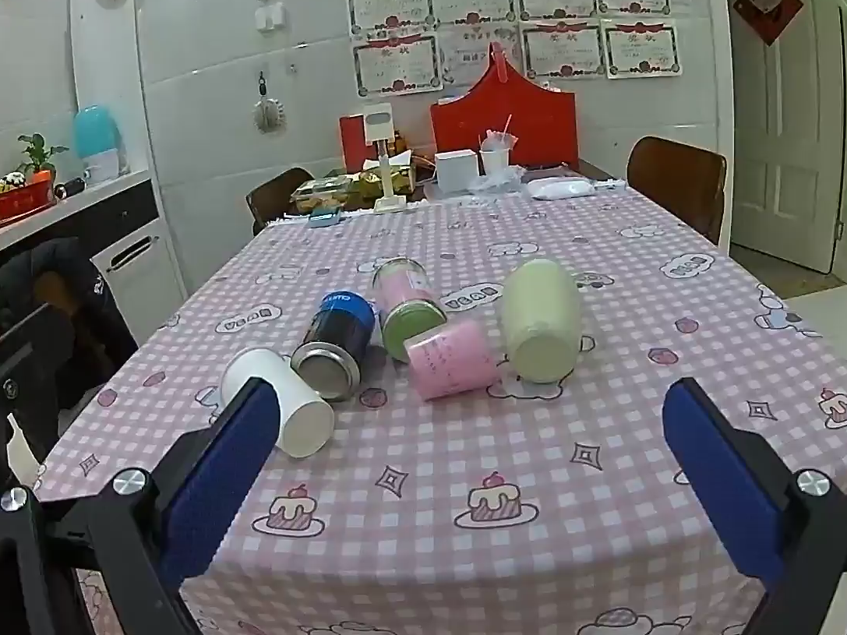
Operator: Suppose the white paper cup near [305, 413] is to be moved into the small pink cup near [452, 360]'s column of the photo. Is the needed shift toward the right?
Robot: yes
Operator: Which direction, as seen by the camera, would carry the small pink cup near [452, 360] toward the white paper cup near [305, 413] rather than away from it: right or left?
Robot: left
